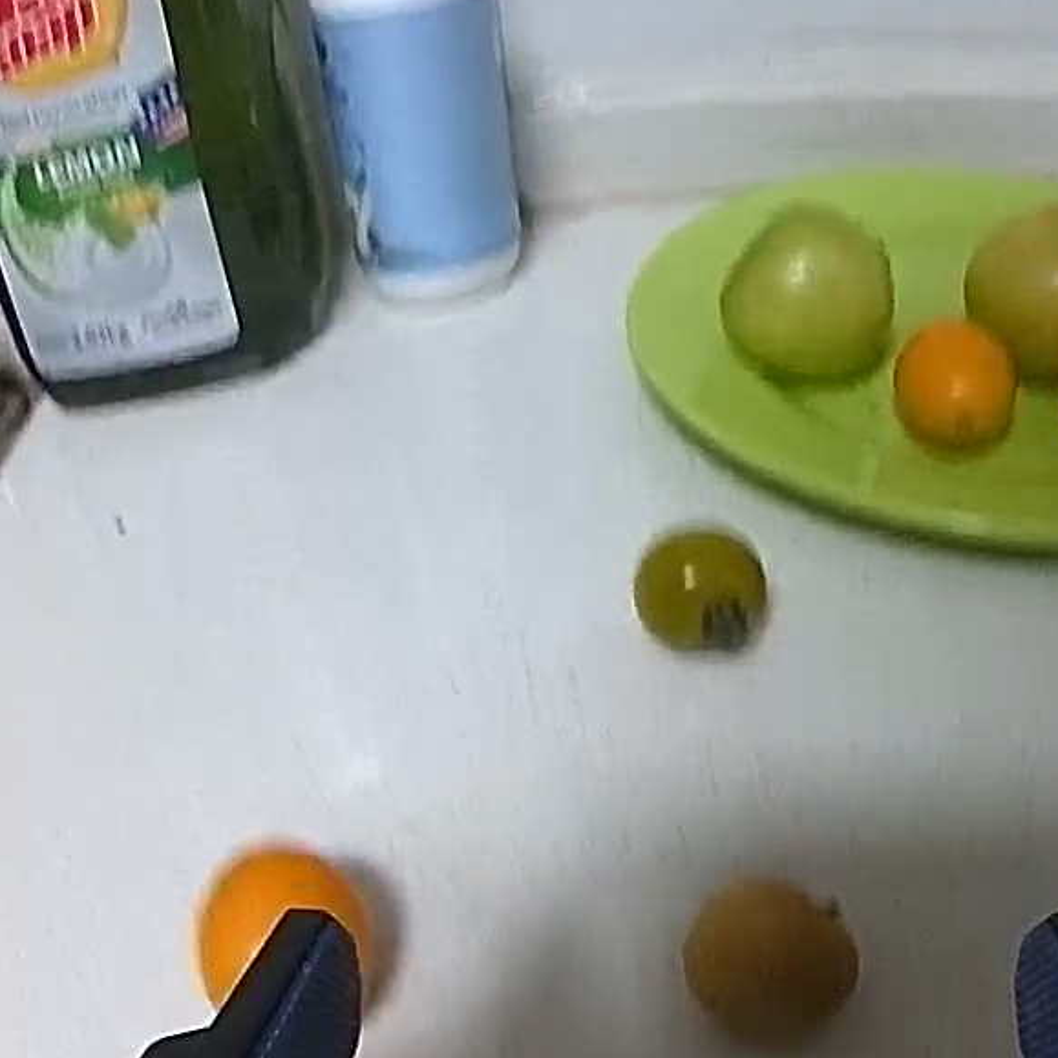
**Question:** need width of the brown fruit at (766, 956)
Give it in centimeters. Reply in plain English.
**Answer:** A grasp on the brown fruit at (766, 956) requires a jaw opening of about 2.7 centimeters.

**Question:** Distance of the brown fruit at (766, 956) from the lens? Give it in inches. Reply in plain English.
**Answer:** The range from the camera to the brown fruit at (766, 956) is 6.7 inches.

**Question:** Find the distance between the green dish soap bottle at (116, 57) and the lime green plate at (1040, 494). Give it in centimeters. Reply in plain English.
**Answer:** Measured in 3D, the distance from the green dish soap bottle at (116, 57) to the lime green plate at (1040, 494) is 28.2 centimeters.

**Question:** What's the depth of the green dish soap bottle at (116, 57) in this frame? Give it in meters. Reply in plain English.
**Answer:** In camera coordinates, the green dish soap bottle at (116, 57) has a depth of 0.260 meters.

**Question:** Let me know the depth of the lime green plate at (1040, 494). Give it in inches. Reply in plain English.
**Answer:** The range from the camera to the lime green plate at (1040, 494) is 10.5 inches.

